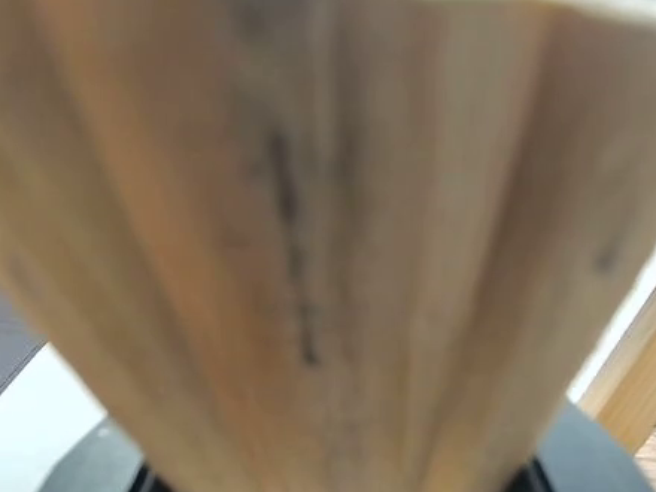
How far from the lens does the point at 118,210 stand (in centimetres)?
4.7

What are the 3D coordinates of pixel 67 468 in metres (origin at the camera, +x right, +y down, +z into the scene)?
(-0.035, 0.030, 0.061)

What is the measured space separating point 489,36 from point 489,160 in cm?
1.0

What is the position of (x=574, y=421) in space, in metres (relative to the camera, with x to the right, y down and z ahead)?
(0.036, 0.026, 0.062)

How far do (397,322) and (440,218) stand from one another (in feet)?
0.04

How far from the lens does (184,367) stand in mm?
53

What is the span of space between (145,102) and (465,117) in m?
0.03

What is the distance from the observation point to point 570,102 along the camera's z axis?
0.04m

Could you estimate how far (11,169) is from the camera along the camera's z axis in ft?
0.15

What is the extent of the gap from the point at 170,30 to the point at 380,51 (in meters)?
0.02

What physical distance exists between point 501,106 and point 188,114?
0.03 meters

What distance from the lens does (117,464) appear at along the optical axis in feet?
0.20

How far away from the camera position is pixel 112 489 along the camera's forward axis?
57 millimetres

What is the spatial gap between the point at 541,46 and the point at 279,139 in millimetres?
24

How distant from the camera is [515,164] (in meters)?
0.04

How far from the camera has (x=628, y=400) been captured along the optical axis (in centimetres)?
20.2

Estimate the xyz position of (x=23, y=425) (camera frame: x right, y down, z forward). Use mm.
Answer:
(-167, 99, 248)

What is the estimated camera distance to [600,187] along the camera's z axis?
44 mm
